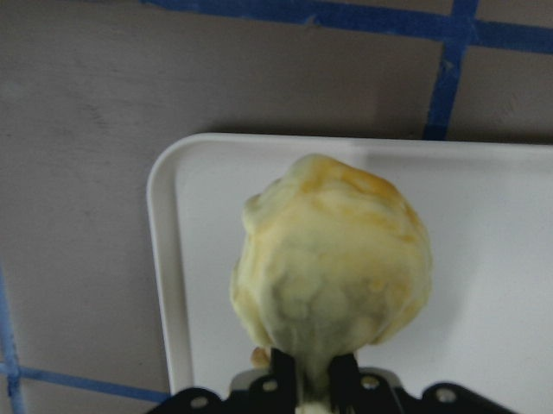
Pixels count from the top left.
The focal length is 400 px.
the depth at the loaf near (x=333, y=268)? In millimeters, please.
About 133 millimeters.
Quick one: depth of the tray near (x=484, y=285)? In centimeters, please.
It's roughly 20.7 centimeters from the lens.
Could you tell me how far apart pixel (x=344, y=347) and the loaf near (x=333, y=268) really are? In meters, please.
roughly 0.026 meters
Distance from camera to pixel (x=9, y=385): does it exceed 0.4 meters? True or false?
False
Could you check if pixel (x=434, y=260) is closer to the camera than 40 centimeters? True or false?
True
